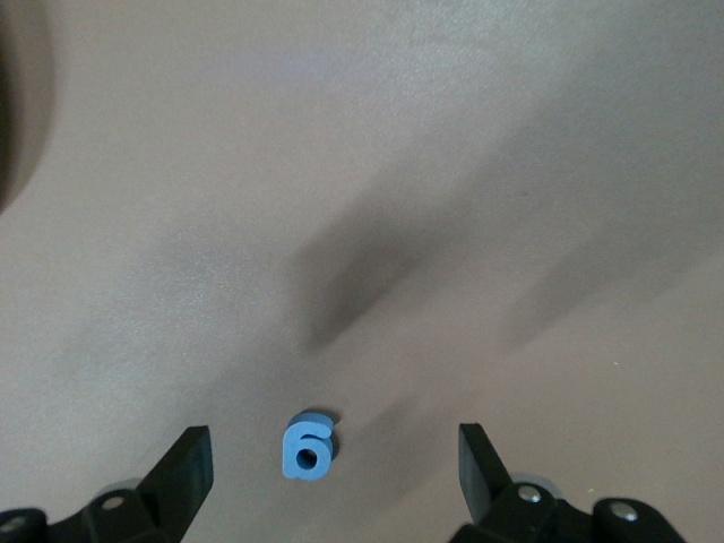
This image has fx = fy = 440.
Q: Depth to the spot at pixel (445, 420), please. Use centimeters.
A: 21.2 centimeters
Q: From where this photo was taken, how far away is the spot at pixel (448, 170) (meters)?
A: 0.182 meters
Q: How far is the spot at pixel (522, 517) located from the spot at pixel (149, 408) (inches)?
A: 7.2 inches
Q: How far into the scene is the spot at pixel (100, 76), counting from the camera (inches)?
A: 6.9 inches
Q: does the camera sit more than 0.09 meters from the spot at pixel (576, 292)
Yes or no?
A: yes
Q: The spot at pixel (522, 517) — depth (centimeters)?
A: 9.7 centimeters
